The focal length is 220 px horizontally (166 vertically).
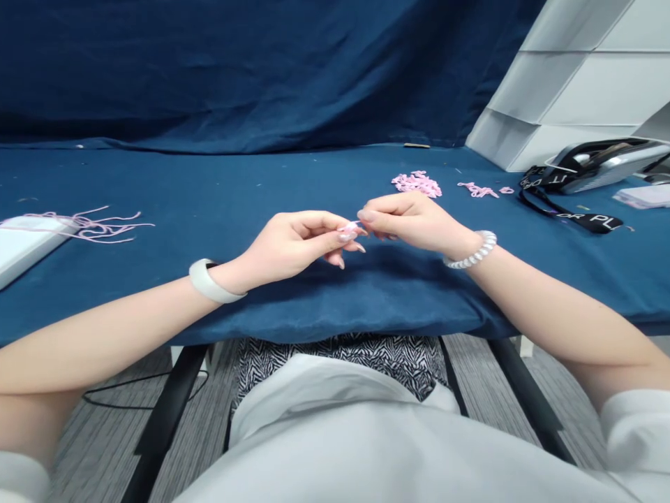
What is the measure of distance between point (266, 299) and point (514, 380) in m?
0.381

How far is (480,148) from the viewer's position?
0.616 meters

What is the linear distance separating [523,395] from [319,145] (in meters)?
0.813

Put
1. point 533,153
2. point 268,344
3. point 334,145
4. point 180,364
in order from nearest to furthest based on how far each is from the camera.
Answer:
1. point 180,364
2. point 268,344
3. point 533,153
4. point 334,145

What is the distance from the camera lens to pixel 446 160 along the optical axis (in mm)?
590

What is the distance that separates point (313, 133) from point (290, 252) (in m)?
0.556

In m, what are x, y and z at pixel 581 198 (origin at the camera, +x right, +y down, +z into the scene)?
(0.515, -0.146, 0.442)

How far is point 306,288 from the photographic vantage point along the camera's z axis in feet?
0.860

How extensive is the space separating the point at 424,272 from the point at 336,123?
1.783 feet

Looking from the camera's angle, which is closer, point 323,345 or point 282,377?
point 282,377

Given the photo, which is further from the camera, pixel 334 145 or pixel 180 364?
pixel 334 145

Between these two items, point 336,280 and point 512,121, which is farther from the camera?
point 512,121

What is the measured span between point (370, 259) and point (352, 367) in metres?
0.220

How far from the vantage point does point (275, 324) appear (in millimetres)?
231

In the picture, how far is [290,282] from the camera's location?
0.269 metres

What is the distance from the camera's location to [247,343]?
1.421 feet

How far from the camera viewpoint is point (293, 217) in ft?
0.630

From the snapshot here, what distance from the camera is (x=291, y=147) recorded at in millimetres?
602

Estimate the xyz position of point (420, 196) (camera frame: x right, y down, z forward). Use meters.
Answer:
(0.076, -0.065, 0.193)

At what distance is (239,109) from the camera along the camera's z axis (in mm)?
545

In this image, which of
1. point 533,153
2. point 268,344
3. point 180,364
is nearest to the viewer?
point 180,364

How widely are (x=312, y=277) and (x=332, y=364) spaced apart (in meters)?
0.201

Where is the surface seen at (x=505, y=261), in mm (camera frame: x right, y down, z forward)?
(163, 13, 206)
